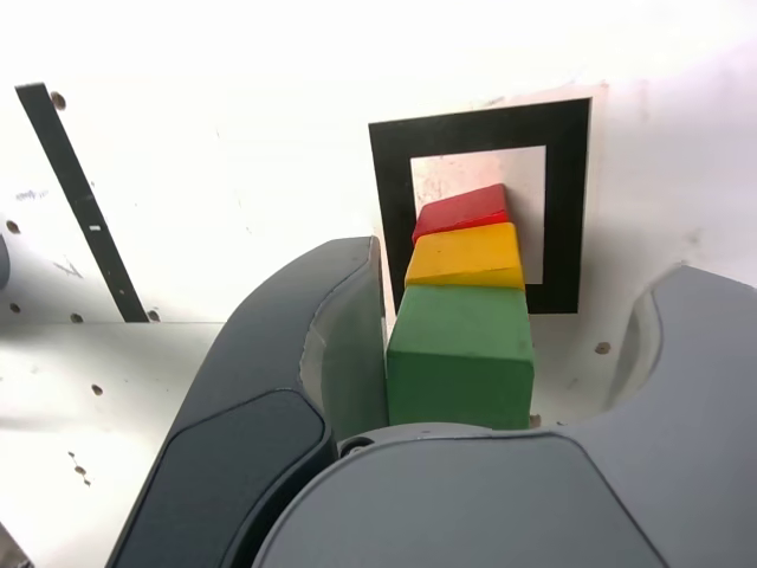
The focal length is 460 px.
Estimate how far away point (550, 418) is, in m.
0.279
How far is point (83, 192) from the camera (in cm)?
27.1
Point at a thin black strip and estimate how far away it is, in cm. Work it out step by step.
Location: (82, 201)
Endpoints: (29, 85), (140, 322)
Size in the image = √((140 - 29)² + (322 - 85)²) = 262 px
Actual size ≈ 15.0 cm
Depth = focal length × actual size / size in the image = 460 × 15.0 / 262 = 26.3 cm
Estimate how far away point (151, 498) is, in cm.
6.2
